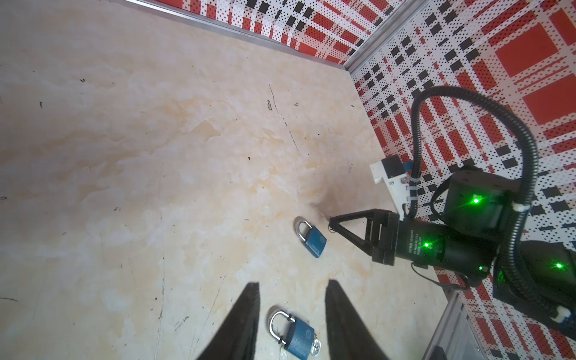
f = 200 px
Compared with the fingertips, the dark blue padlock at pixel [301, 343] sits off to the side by 0.5 inches right.
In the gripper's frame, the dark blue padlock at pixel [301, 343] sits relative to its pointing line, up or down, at 8.6 inches down.
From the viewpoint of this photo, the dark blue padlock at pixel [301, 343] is 10.7 inches away.
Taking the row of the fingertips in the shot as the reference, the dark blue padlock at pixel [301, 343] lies below it.
